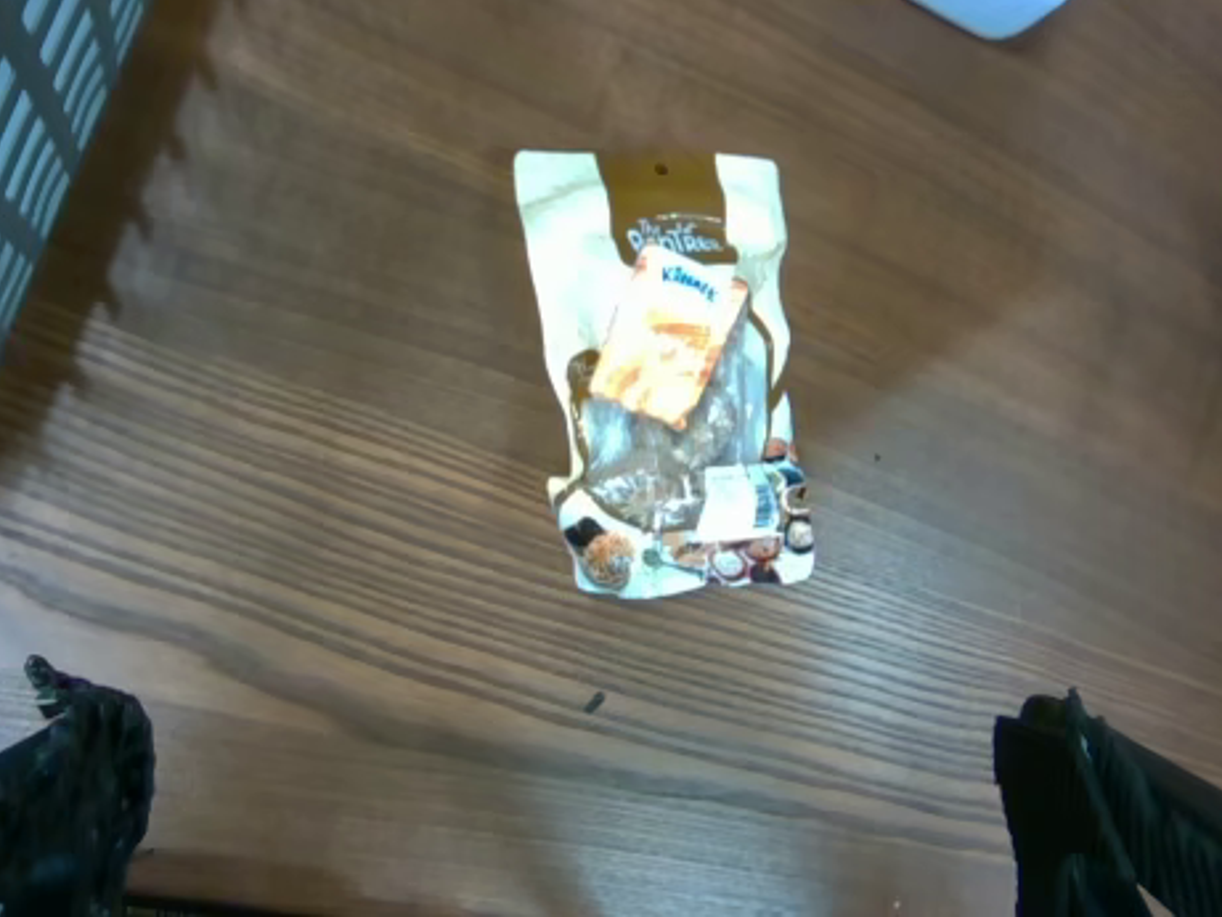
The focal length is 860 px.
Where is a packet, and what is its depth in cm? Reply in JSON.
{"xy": [658, 239], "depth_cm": 43.0}
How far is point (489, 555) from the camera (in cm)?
42.5
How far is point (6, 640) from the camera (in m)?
0.36
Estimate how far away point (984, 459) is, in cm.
52.7
